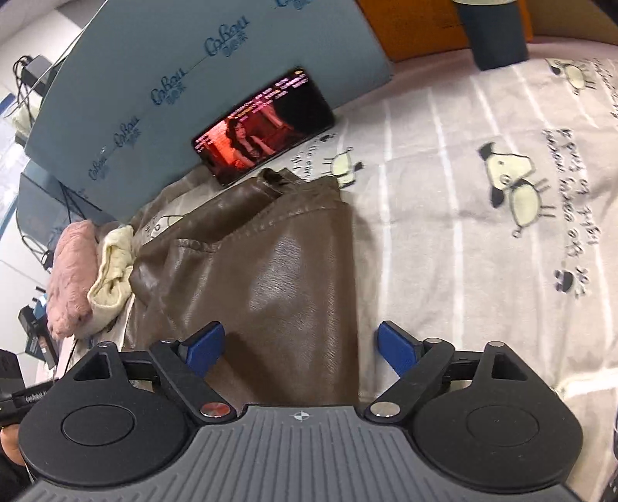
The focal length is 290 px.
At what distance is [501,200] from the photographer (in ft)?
0.45

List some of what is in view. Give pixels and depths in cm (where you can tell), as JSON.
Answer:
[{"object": "blue-grey foam board", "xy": [192, 58], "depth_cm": 22.2}, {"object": "bottle", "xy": [494, 34]}, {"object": "phone", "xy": [267, 128], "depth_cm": 27.8}]

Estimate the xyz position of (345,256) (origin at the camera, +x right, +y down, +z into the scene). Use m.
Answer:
(0.024, -0.002, 0.161)

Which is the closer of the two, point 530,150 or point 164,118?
point 530,150

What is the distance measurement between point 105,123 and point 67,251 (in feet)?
0.62

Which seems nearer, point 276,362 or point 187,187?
point 276,362

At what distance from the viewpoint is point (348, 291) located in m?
0.15

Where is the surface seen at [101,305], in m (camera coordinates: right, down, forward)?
(-0.261, 0.059, 0.306)

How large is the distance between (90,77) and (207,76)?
14.6cm

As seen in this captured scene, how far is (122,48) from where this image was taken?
190 millimetres

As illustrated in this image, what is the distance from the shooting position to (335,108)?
286 mm

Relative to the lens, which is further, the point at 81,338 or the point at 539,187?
the point at 81,338

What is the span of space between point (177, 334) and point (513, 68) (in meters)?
0.36

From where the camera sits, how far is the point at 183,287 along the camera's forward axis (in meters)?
0.21

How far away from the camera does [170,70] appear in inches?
9.04

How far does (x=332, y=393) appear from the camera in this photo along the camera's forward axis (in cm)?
12.3

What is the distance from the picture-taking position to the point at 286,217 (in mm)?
187

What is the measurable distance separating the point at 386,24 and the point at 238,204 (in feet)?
0.88
